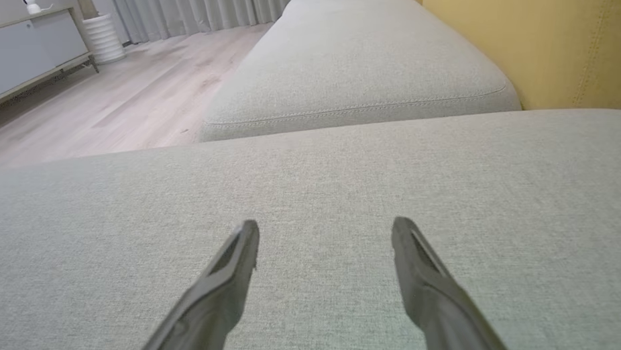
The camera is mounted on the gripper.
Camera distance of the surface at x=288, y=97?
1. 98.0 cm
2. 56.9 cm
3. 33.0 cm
2. 56.9 cm
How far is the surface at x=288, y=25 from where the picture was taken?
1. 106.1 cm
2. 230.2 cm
1. 106.1 cm
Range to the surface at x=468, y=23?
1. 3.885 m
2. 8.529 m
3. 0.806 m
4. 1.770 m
3. 0.806 m
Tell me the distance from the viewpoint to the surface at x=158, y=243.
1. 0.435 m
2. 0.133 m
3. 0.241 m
3. 0.241 m
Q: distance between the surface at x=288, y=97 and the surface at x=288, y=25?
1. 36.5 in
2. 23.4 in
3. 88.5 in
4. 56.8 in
2. 23.4 in
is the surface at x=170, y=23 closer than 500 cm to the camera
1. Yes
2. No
1. Yes
